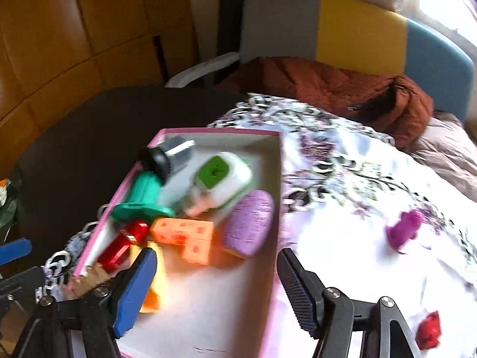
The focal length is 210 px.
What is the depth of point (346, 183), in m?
0.240
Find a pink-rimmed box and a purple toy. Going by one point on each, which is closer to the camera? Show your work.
Pink-rimmed box: at (207, 339), depth: about 14.6 cm
Purple toy: at (248, 224), depth: about 18.7 cm
Compare the depths: 14.6 < 18.7
Closer: pink-rimmed box
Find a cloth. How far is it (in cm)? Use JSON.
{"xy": [289, 77], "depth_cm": 55.6}
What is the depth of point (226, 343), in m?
0.142
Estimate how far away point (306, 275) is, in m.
0.086
